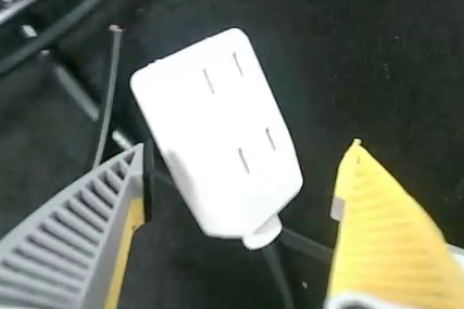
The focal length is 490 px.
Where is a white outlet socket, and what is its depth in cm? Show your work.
Location: (220, 128)
Opposite edges: (183, 49), (268, 243)
Apparent size = √((268 − 183)² + (243 − 49)²) = 212 px
Real size ≈ 5.8 cm
Distance = focal length × real size / apparent size = 490 × 5.8 / 212 = 13.4 cm
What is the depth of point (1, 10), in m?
0.14
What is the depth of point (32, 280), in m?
0.08
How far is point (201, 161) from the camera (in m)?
0.13
